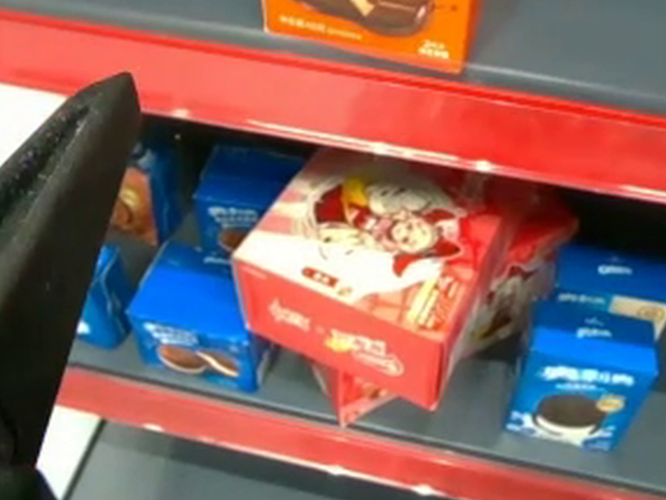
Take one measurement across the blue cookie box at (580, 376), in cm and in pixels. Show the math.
Physical size ≈ 10.1 cm
Opposite edges: (521, 362), (648, 393)
Size in the image = √((648 − 521)² + (393 − 362)²) = 131 px
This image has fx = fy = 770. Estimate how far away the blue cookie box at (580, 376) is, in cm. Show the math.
Depth = focal length × physical size / size in the image = 770 × 10.1 / 131 = 59.4 cm
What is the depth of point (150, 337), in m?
0.670
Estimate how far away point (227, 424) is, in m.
0.687
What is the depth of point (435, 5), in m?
0.332
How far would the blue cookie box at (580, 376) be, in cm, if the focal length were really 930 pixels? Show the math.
Depth = focal length × physical size / size in the image = 930 × 10.1 / 131 = 71.7 cm
